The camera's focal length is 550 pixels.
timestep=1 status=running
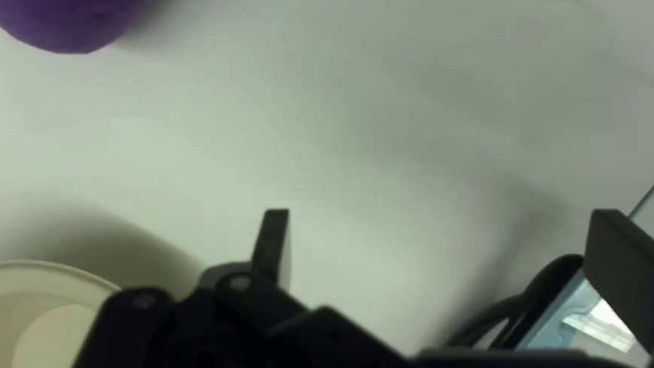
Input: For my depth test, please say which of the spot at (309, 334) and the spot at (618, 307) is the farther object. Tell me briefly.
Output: The spot at (618, 307), by depth.
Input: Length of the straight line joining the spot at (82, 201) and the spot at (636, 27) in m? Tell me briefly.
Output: Roughly 0.249 m in a straight line.
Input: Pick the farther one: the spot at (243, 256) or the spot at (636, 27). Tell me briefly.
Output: My answer is the spot at (243, 256).
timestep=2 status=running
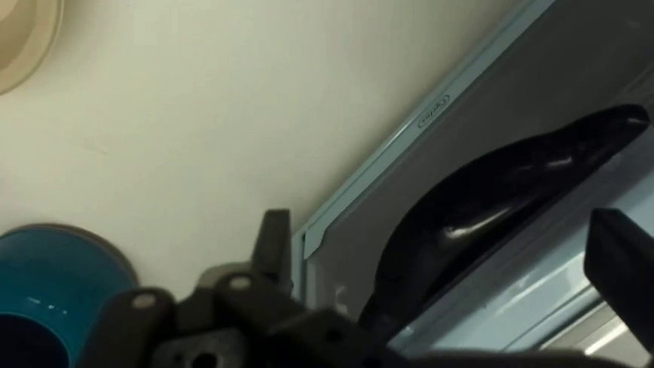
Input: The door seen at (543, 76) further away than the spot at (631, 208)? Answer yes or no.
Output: yes
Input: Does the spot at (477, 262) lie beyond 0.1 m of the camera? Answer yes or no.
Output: yes
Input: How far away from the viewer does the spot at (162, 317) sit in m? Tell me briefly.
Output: Looks like 0.105 m.
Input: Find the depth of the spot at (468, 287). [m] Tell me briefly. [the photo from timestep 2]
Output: It's about 0.206 m away.
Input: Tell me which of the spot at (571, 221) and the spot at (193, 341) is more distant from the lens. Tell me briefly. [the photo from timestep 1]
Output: The spot at (571, 221) is farther.
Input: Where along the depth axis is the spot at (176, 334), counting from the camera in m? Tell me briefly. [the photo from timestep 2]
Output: About 0.111 m from the camera.
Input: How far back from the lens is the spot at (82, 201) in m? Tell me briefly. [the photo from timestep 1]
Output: About 0.261 m.
